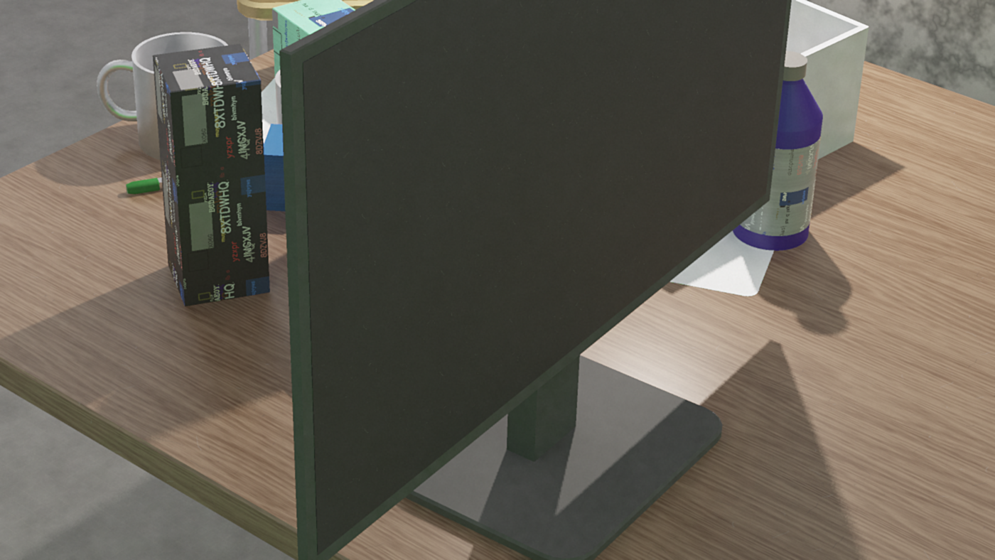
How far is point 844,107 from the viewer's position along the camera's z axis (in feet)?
6.293

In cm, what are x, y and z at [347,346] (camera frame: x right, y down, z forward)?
(-8.9, 4.0, 122.6)

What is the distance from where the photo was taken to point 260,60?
206.7 cm

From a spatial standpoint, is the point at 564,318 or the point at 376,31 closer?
the point at 376,31

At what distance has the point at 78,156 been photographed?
1894 millimetres

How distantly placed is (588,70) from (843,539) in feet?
1.268

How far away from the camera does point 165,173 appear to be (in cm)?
166.7

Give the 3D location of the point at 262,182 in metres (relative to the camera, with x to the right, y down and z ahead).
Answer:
(-0.189, -0.079, 1.650)

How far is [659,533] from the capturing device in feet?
4.786

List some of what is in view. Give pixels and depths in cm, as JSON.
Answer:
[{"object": "plug", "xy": [144, 185], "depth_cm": 183.5}]

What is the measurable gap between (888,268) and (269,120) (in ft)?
1.985

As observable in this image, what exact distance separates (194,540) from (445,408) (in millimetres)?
1509

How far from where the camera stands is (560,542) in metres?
1.432

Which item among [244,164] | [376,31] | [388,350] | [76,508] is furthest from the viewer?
[76,508]

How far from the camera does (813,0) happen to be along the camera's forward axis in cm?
220.7

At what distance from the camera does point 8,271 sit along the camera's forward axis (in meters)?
1.726

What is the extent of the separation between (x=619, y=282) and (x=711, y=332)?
0.197 m
